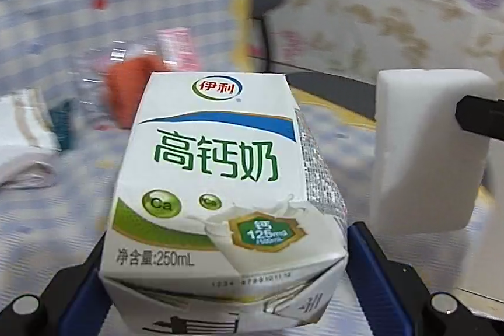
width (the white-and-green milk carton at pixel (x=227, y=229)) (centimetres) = 7.2
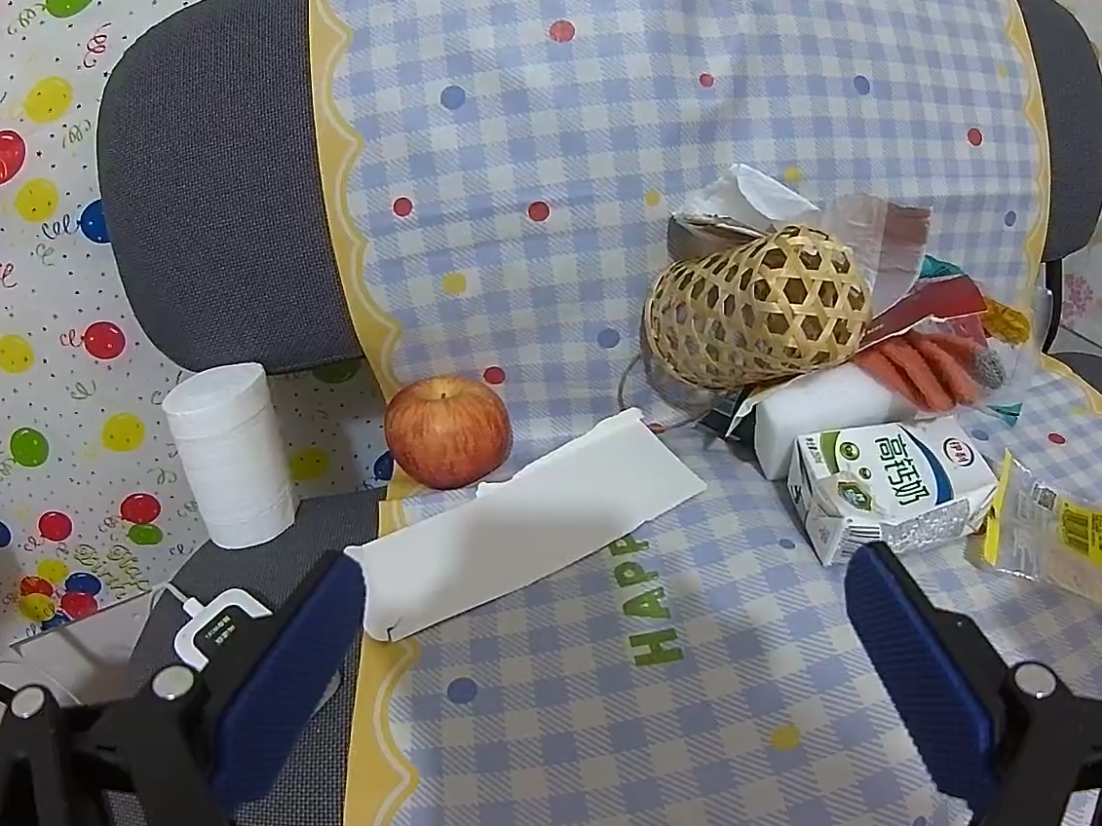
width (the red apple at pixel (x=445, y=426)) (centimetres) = 8.0
